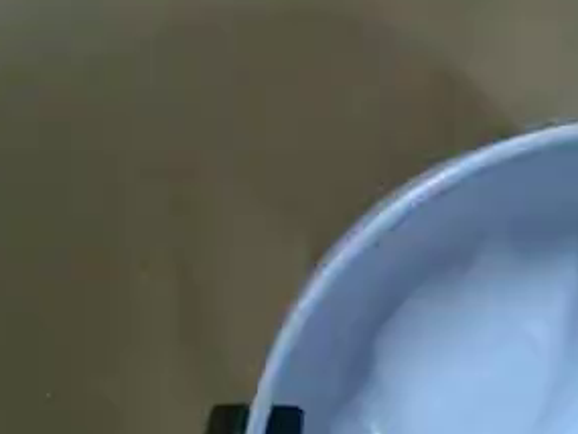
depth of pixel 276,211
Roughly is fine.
Approximately 20 cm
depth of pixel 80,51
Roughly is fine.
Approximately 18 cm
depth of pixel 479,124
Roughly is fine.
Approximately 20 cm
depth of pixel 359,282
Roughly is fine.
Approximately 16 cm
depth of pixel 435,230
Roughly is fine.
Approximately 16 cm
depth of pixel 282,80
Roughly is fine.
Approximately 19 cm
